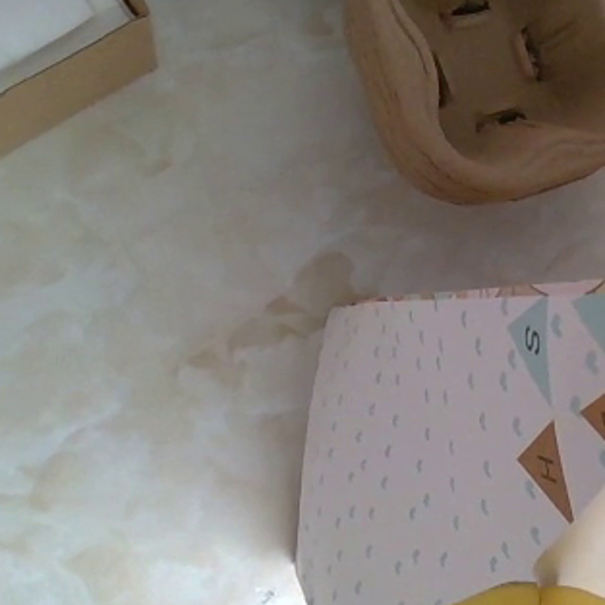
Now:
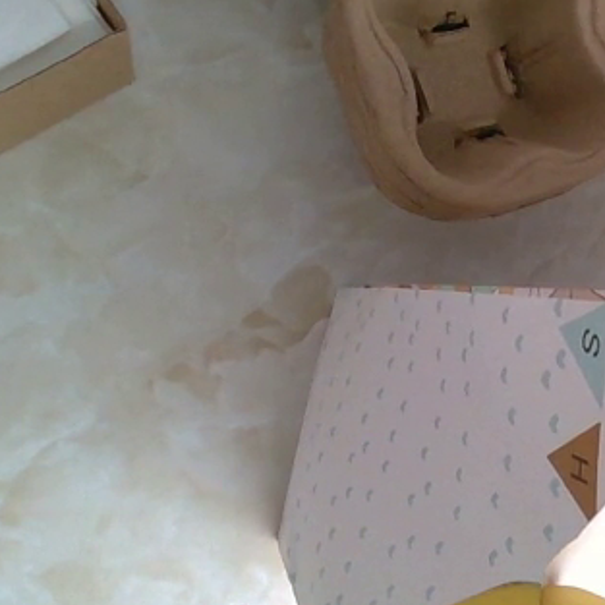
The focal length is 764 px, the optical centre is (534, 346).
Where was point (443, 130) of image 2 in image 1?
[465, 114]
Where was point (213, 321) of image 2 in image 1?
[237, 308]
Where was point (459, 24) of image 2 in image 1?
[479, 6]
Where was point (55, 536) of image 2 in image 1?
[84, 521]
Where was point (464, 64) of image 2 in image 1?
[485, 47]
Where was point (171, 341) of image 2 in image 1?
[195, 327]
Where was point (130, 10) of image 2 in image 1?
out of view
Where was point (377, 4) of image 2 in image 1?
out of view
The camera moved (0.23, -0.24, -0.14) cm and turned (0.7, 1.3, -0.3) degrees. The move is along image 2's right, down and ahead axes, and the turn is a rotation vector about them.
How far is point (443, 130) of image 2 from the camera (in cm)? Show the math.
Same point in image 1: (465, 114)
Lens distortion: small
Corrected for the turn = (465, 114) rotated by (-0.7, -1.3, 0.3) degrees = (449, 123)
Parallax in y = 123 - 130 = -7 px, too small to triangulate
Depth by eye ≈ 30.4 cm
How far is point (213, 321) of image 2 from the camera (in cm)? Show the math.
Same point in image 1: (237, 308)
Lens distortion: small
Corrected for the turn = (237, 308) rotated by (-0.7, -1.3, 0.3) degrees = (217, 315)
Parallax in y = 315 - 321 = -6 px, too small to triangulate
Depth by eye ≈ 30.4 cm
